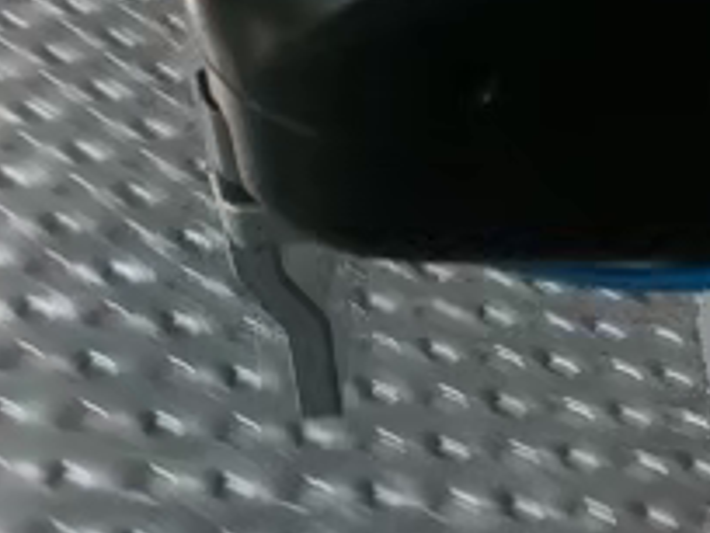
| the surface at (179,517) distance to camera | 18.7 centimetres. |
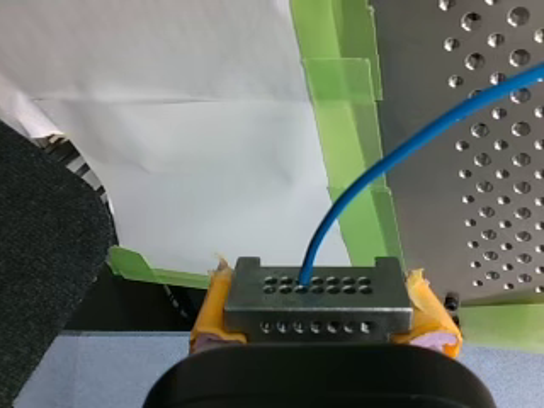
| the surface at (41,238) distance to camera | 47.4 centimetres. |
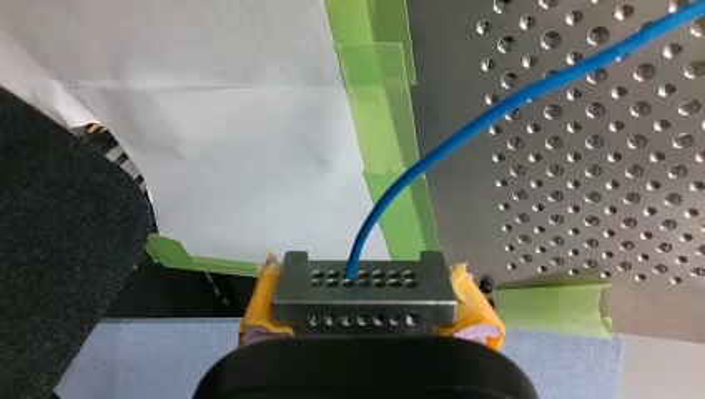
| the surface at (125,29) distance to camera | 34.7 centimetres. |
